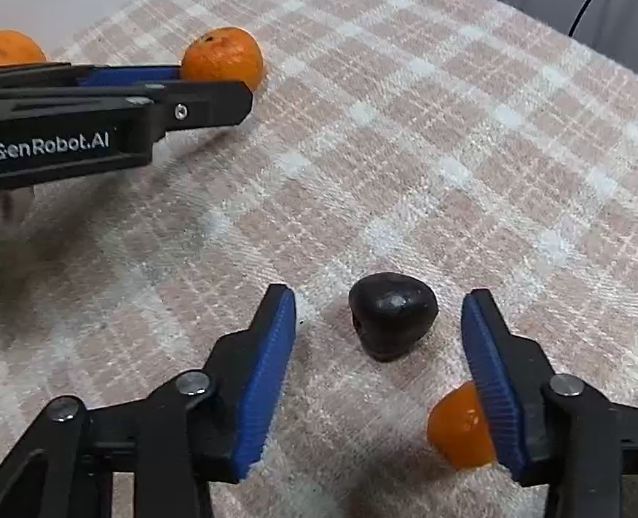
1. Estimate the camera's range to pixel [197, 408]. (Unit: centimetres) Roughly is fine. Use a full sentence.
The camera sees pixel [197, 408] at a depth of 8 cm.
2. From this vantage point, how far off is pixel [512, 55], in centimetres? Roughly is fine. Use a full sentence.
The camera is separated from pixel [512, 55] by 18 cm.
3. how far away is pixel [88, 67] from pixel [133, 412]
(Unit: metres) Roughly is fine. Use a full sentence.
The distance separating pixel [133, 412] and pixel [88, 67] is roughly 0.16 m.
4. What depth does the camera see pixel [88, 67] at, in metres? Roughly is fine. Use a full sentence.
Pixel [88, 67] appears at a camera distance of 0.17 m.
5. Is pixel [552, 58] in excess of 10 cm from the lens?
Yes
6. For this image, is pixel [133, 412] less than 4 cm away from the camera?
No
